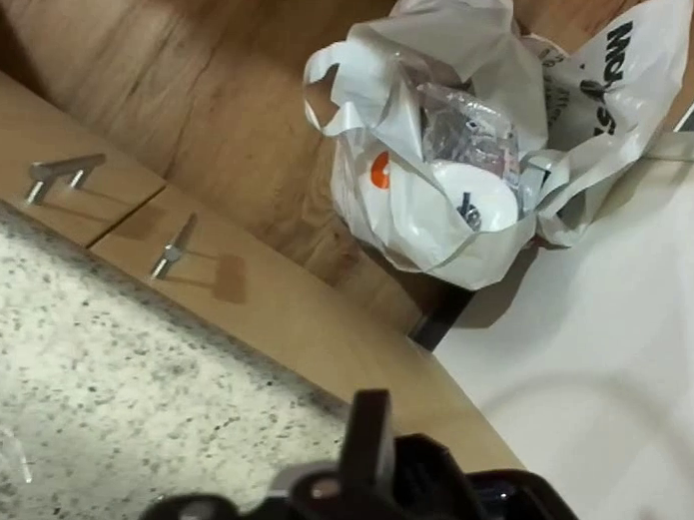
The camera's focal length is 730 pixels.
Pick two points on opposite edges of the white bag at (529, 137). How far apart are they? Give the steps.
True span ≈ 36.0 cm
Endpoints: (323, 132), (648, 140)
Span in pixels = √((648 − 323)² + (140 − 132)²) = 325 px
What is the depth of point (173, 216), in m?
0.805
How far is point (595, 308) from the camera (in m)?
0.865
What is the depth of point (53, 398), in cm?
33.5
